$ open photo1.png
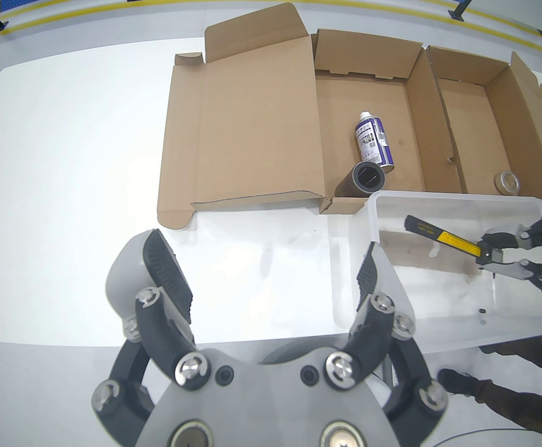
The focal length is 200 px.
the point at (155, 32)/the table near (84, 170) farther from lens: the point at (155, 32)
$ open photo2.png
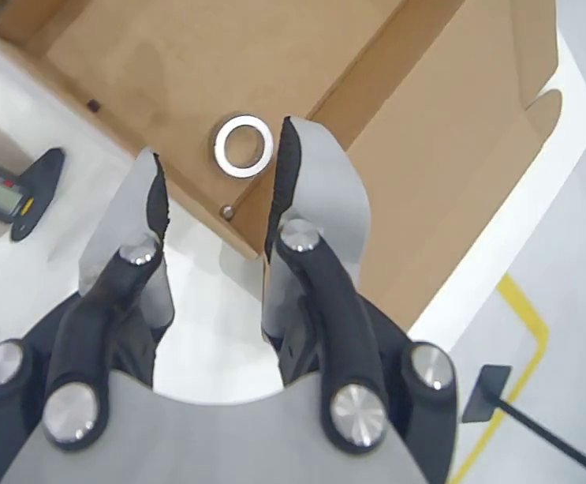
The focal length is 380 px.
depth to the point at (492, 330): 198 cm
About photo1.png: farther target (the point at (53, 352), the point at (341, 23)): the point at (341, 23)
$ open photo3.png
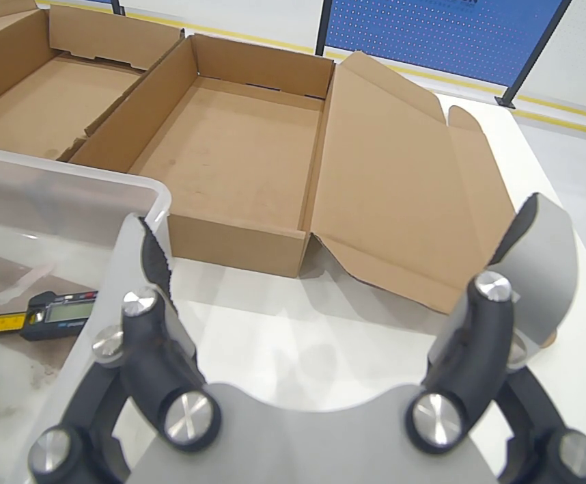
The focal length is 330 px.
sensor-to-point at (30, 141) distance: 37 cm
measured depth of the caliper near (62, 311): 26 cm
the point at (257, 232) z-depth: 26 cm
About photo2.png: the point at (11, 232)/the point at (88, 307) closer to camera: the point at (88, 307)
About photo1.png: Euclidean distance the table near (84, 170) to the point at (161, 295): 41 cm
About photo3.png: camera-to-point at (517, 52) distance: 195 cm
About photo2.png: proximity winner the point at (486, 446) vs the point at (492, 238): the point at (492, 238)
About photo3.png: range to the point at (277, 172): 39 cm
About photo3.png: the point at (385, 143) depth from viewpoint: 37 cm
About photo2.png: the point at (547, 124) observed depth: 47 cm
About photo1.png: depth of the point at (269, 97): 34 cm
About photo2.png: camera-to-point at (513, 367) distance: 217 cm
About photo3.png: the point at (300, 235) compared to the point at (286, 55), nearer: the point at (300, 235)
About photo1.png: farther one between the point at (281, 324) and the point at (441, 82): the point at (441, 82)
